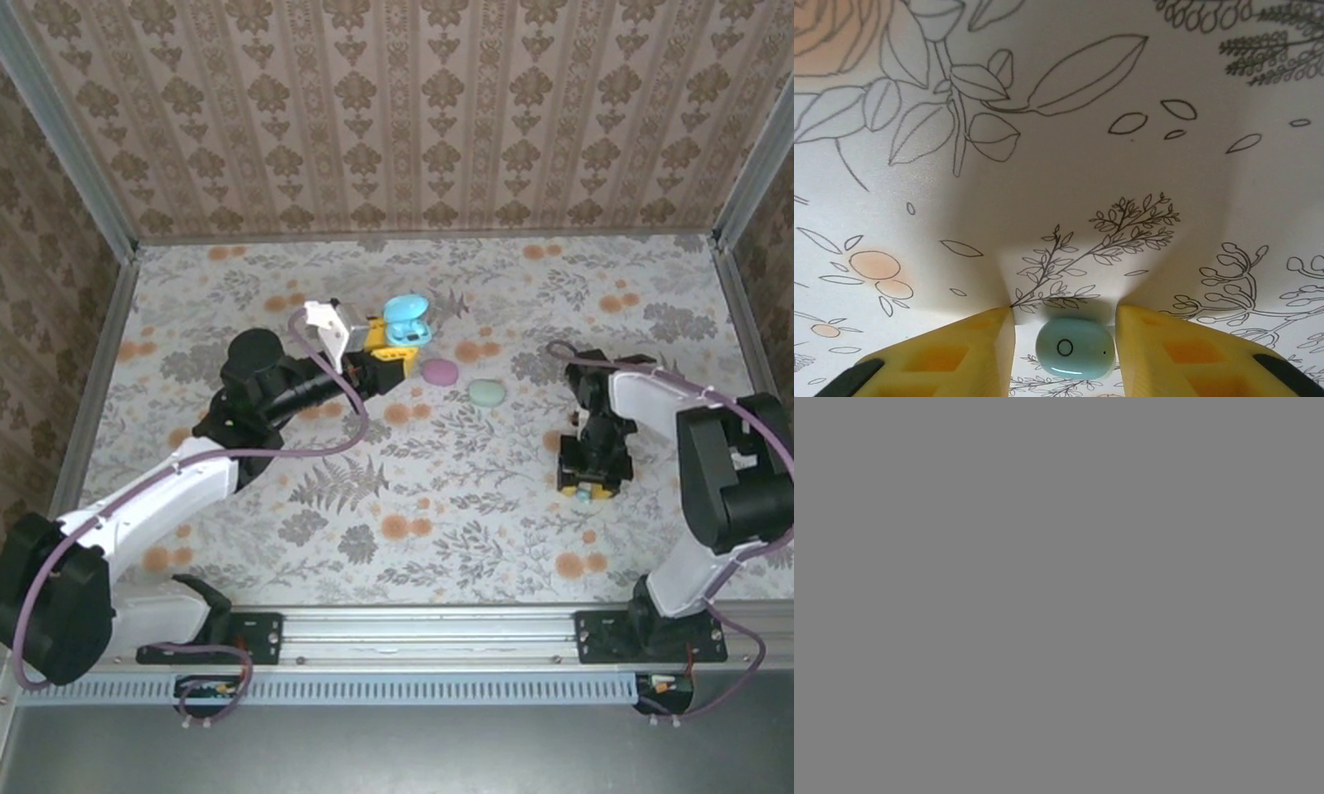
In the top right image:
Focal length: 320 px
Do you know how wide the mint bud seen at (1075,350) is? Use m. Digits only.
0.02

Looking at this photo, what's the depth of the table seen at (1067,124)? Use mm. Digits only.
56

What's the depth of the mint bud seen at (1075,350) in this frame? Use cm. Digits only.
9

